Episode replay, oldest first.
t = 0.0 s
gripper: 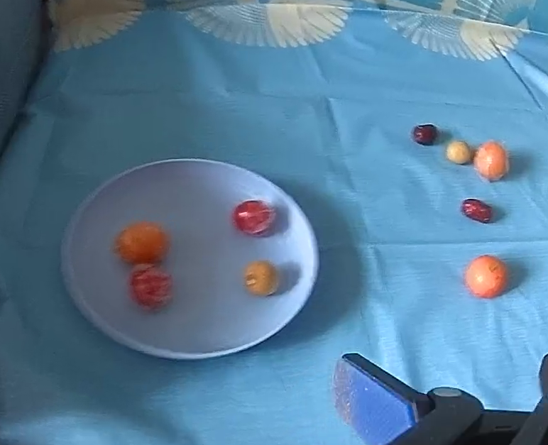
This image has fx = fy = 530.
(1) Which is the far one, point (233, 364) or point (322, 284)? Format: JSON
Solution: {"result": "point (322, 284)"}
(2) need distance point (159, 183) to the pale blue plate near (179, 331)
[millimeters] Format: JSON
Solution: {"result_mm": 147}
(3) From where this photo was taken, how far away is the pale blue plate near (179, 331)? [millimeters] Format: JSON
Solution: {"result_mm": 373}
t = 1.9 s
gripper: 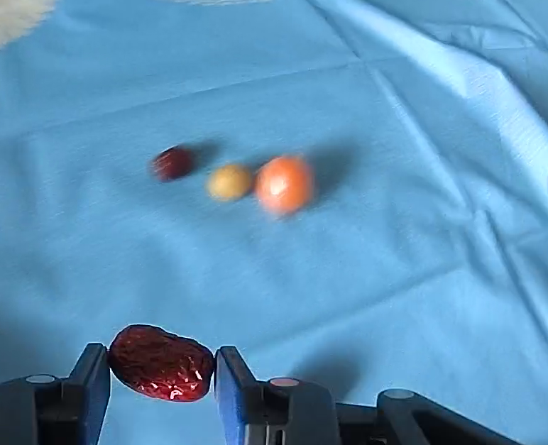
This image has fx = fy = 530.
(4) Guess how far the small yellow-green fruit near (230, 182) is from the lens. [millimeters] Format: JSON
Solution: {"result_mm": 361}
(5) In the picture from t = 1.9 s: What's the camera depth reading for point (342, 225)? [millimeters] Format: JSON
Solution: {"result_mm": 378}
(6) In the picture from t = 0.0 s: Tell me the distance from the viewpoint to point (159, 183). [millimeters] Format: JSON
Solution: {"result_mm": 460}
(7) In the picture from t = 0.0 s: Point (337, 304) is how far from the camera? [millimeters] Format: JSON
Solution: {"result_mm": 422}
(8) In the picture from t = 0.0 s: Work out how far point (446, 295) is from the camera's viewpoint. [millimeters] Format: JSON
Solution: {"result_mm": 440}
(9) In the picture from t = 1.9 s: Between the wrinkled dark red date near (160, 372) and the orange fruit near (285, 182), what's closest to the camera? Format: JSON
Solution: {"result": "wrinkled dark red date"}
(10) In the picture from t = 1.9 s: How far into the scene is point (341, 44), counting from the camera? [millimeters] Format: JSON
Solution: {"result_mm": 491}
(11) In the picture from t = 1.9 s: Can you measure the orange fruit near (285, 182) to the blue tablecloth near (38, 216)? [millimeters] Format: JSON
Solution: {"result_mm": 169}
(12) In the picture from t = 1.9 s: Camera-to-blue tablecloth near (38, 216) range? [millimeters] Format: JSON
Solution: {"result_mm": 334}
